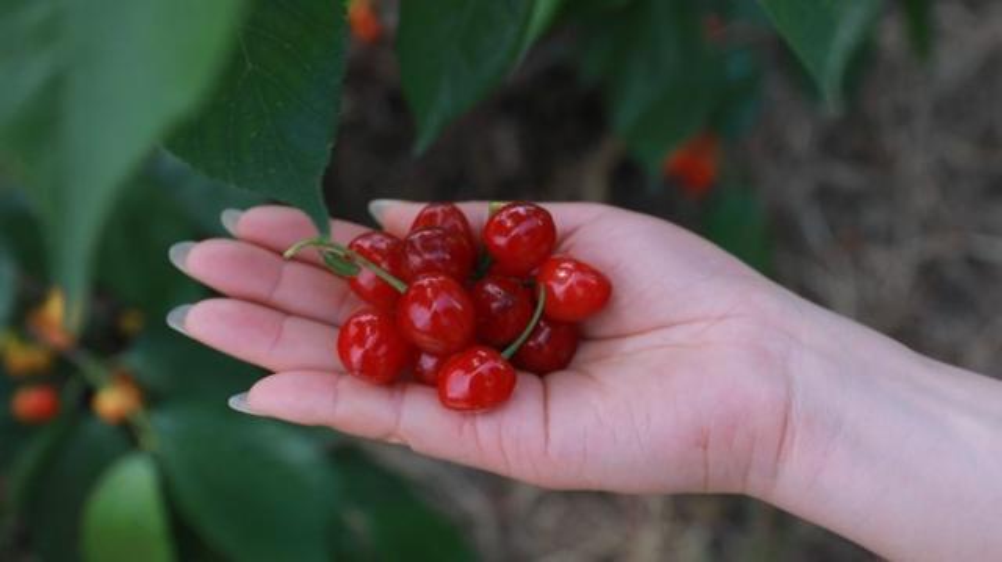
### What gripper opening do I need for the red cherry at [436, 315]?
2.0 centimetres or so.

